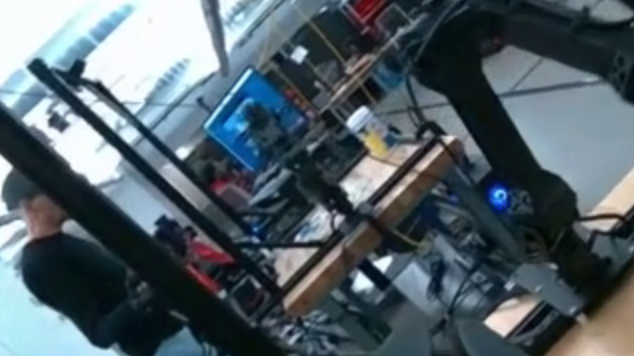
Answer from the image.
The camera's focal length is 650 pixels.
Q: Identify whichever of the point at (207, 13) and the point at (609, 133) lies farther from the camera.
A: point at (207, 13)
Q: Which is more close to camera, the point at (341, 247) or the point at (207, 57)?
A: point at (341, 247)
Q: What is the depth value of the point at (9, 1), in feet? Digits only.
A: 12.9
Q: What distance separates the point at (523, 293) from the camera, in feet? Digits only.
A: 3.1
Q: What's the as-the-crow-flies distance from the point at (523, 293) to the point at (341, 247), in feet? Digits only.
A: 3.8
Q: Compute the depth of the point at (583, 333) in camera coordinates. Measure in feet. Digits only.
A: 2.5
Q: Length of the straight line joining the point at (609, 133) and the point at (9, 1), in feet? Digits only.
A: 11.1
